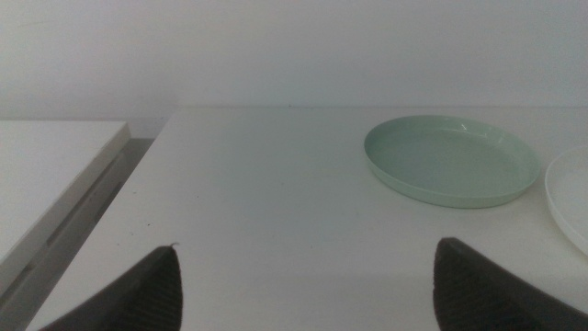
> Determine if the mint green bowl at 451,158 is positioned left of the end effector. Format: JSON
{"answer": false}
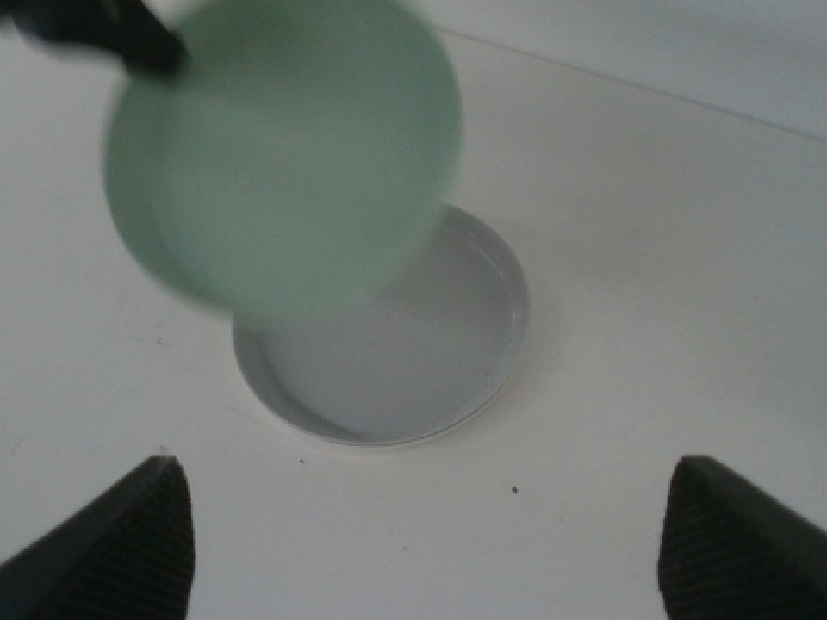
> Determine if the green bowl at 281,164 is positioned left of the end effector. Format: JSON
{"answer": true}
